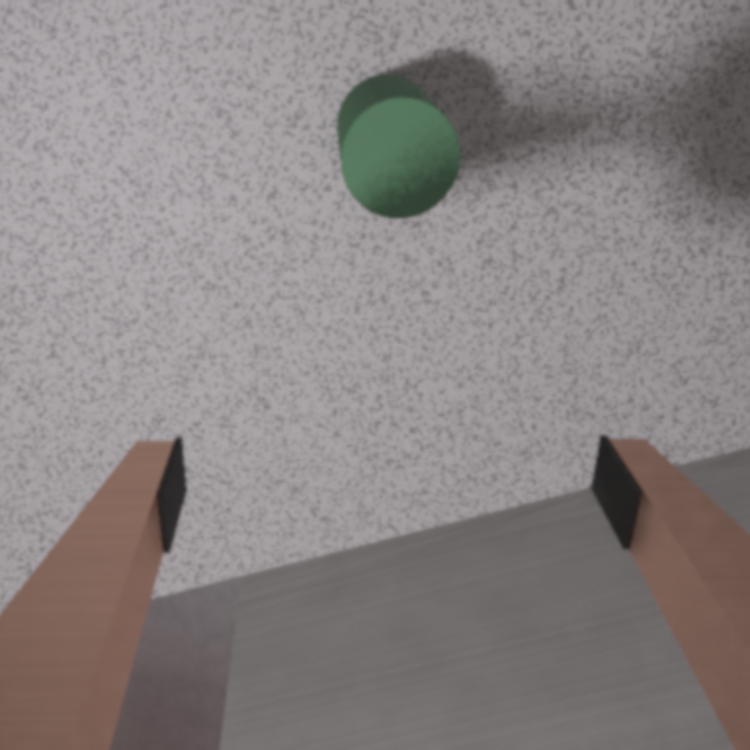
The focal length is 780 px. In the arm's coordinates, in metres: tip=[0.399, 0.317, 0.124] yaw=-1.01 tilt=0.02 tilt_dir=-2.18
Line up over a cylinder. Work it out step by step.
Cylinder: at (395, 147)
Going straight down, the gripper lands at: (354, 217)
Gap right in the picture ≈ 0.010 m
Gap up in the picture ≈ 0.040 m
Picture right, in the arm's axes = (cos(yaw), sin(yaw)) = (cos(-1.01), sin(-1.01)) = (0.532, -0.847)
Picture up, in the arm's axes = (-sin(yaw), cos(yaw)) = (0.847, 0.532)
Move = gap right · picture right + gap up · picture up = 0.010 · (0.532, -0.847) + 0.040 · (0.847, 0.532) = (0.039, 0.013) m
Target = tip + move = (0.399, 0.317) + (0.039, 0.013) = (0.438, 0.330) m
Distance to move = √(0.039² + 0.013²) = 0.041 m
Lined up to begin with (within 0.02 m)? 0.041 ≥ 0.02, so no
